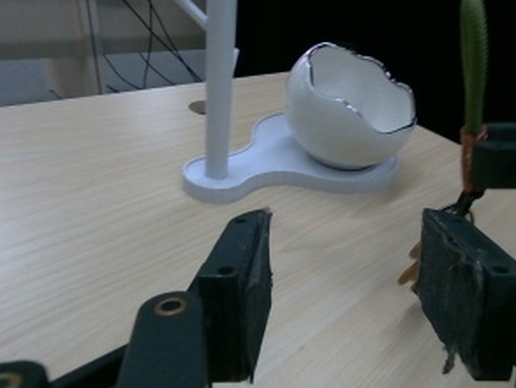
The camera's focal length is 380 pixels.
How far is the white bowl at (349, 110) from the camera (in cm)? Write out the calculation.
Real span ≈ 12.8 cm
Edge pixels: (295, 61), (395, 154)
Span in the image = √((395 - 295)² + (154 - 61)²) = 137 px
Distance = focal length · real span / span in the image = 380 · 12.8 / 137 = 35.5 cm
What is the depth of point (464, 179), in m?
0.217
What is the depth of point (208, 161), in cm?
33.2
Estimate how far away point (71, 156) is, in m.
0.351
